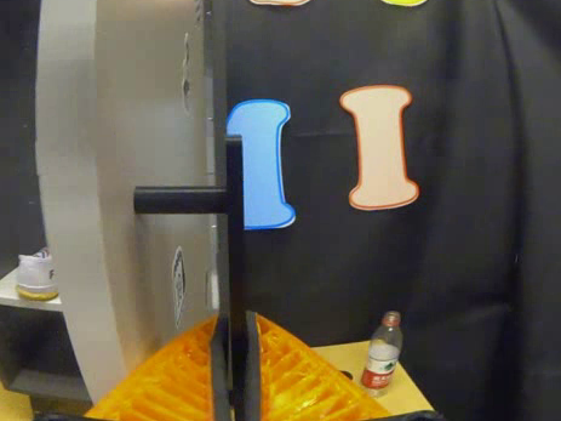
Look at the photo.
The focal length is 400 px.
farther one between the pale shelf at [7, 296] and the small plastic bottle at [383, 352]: small plastic bottle
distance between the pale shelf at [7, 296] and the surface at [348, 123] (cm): 73.8
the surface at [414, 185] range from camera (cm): 86.3
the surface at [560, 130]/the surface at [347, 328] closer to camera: surface at [560, 130]
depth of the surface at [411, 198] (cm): 86.9
